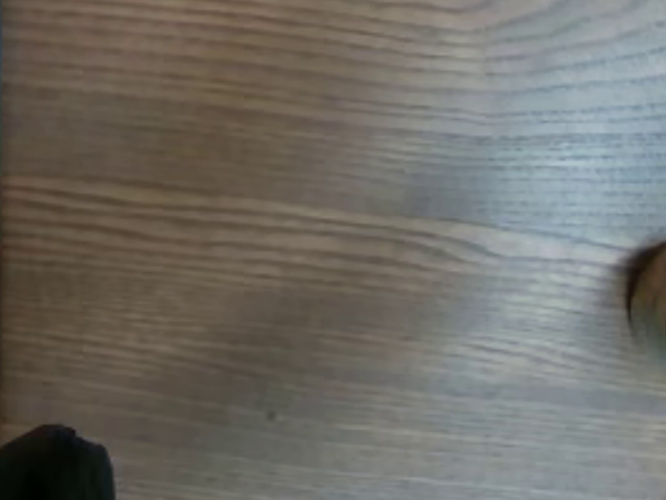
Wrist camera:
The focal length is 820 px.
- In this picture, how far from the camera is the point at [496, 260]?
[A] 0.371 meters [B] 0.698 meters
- [A]
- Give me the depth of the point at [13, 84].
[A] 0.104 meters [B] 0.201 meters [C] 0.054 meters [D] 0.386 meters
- [D]
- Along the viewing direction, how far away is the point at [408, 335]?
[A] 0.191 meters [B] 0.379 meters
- [B]
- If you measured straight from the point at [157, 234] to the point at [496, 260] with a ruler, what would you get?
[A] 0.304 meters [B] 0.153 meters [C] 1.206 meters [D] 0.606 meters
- [B]
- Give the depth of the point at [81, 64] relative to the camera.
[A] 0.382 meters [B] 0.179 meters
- [A]
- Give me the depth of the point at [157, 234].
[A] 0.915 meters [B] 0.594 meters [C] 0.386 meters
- [C]
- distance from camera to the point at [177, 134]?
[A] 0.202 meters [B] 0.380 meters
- [B]
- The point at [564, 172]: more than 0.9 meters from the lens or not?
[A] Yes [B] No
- [B]
